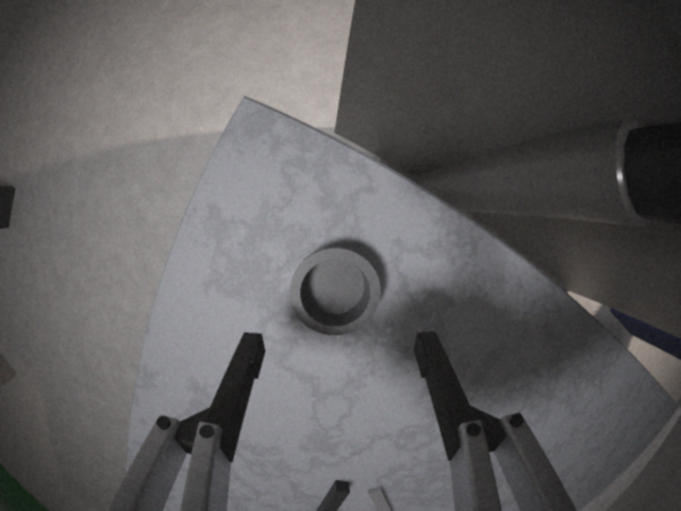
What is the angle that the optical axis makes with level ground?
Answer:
80 deg
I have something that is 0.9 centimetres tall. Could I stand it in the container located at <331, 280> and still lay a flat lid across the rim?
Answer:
yes
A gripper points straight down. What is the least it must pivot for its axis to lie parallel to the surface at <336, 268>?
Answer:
90 deg
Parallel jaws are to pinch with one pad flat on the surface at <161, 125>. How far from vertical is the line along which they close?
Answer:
0 deg
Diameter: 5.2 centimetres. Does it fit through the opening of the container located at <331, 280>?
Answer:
no
